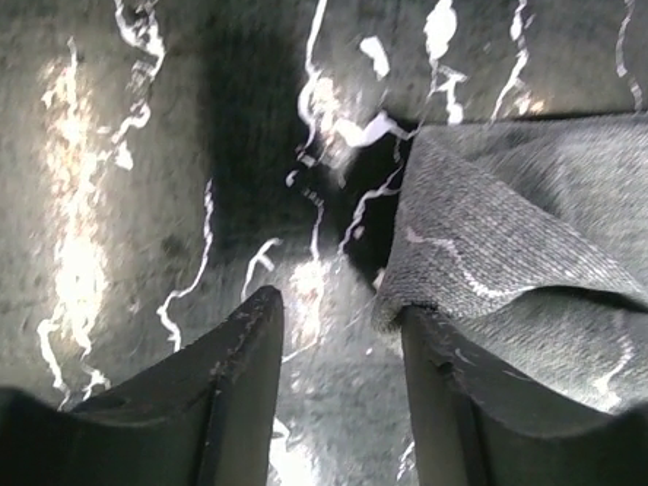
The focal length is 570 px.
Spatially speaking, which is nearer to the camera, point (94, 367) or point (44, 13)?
point (44, 13)

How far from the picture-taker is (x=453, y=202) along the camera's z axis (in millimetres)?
147

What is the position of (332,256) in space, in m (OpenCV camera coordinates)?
(0.003, 0.004, 0.175)

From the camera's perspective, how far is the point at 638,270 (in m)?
0.190

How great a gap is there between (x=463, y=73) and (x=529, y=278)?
0.062 metres

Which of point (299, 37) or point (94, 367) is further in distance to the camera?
point (94, 367)

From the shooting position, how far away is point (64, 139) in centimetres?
14.9

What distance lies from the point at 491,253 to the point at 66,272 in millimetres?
116

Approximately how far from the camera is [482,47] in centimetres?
15.9

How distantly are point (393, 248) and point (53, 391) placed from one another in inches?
4.38

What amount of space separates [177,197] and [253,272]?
0.031m

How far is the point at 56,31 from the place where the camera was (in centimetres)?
14.0

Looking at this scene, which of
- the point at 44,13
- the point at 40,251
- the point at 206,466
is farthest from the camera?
the point at 40,251

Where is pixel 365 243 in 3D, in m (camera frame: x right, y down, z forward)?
(0.013, 0.000, 0.175)

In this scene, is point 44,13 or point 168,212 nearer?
point 44,13

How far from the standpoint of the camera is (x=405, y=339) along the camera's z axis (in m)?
0.153

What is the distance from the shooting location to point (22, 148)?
0.487 feet

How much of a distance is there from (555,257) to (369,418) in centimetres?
9.3

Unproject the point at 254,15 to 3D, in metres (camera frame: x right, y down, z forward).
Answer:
(-0.018, -0.059, 0.146)

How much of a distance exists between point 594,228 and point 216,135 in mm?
121

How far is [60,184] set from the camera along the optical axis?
0.153 metres

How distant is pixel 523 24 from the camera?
158 millimetres

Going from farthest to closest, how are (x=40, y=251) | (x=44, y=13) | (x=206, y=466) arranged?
(x=40, y=251), (x=44, y=13), (x=206, y=466)
